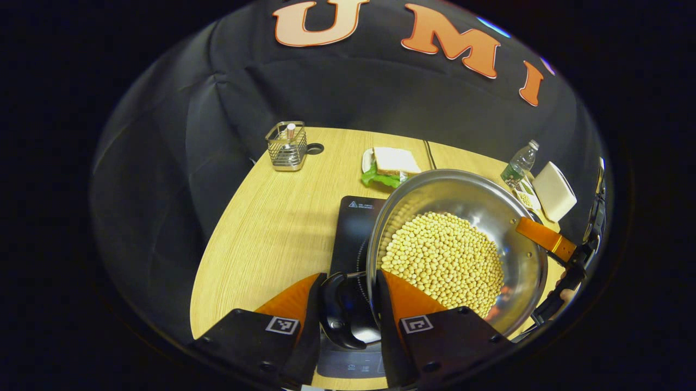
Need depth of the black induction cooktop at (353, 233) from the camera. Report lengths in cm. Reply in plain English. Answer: Along the camera's viewing axis, the black induction cooktop at (353, 233) is 23.1cm out.
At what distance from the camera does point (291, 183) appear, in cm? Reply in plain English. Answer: Point (291, 183) lies at roughly 36.5cm from the camera.
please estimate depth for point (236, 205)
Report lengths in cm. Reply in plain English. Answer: Point (236, 205) has a depth from the camera of 31.1cm.
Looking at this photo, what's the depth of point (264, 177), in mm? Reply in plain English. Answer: From the lens, point (264, 177) is about 374mm away.
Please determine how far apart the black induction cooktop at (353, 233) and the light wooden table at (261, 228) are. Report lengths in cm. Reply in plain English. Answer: The real-world distance between the black induction cooktop at (353, 233) and the light wooden table at (261, 228) is approximately 17.3cm.
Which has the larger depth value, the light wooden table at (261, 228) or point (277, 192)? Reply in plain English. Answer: Of the light wooden table at (261, 228) and point (277, 192), the one farther from the camera is point (277, 192).
